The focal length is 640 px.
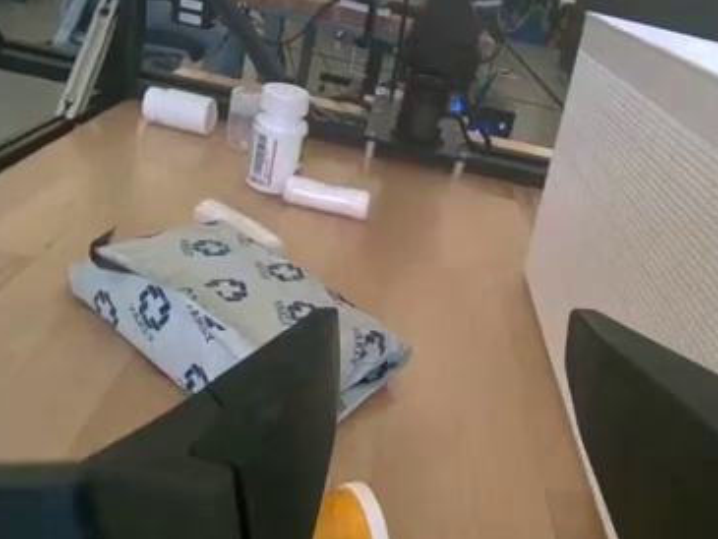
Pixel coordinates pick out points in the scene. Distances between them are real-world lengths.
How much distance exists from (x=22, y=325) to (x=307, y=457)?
33.6cm

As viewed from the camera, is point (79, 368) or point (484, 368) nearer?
point (79, 368)

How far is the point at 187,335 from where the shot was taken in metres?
0.334

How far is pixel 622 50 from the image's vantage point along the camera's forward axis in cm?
36.4

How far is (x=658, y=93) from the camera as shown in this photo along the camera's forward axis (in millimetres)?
316

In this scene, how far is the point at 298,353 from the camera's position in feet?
0.289

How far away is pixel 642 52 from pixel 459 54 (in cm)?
39.5

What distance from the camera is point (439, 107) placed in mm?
731

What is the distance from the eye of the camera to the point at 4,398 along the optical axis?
322 millimetres

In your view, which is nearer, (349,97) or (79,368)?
(79,368)

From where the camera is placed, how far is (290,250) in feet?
1.664

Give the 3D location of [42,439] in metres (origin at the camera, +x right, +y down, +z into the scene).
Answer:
(-0.147, 0.079, 0.305)

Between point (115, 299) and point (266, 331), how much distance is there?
3.75 inches

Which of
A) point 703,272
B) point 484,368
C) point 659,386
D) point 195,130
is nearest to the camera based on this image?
point 659,386

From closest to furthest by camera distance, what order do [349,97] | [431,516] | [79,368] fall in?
1. [431,516]
2. [79,368]
3. [349,97]

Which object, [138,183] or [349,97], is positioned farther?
[349,97]

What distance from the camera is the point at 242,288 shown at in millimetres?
369

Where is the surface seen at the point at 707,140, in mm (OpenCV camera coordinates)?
(151, -56, 268)

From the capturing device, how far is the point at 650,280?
30.6cm

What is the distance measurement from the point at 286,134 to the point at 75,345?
273 millimetres

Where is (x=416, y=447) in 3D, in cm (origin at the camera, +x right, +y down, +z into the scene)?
(3.1, 9.6, 35.0)

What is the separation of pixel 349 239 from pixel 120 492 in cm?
51.2
